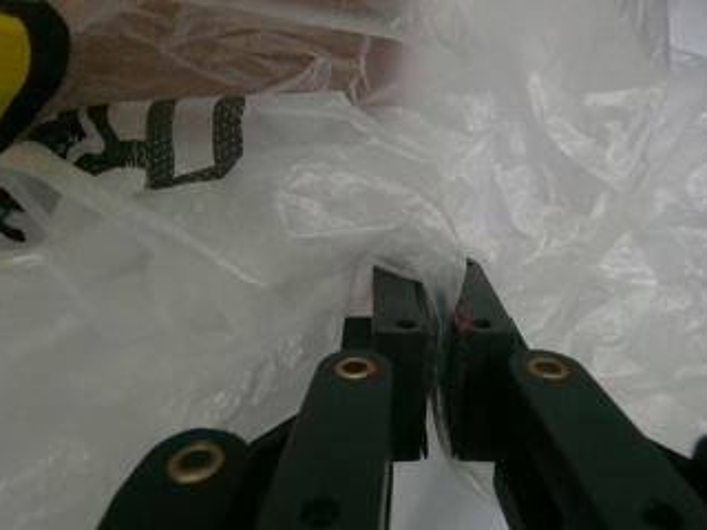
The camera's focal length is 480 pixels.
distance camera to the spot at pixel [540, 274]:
0.168 metres.
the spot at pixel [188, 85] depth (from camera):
0.163 metres.
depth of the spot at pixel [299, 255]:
0.145 metres.
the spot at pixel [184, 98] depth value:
0.163 metres.
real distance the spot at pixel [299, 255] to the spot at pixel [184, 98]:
0.069 metres.
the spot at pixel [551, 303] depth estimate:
0.166 metres.
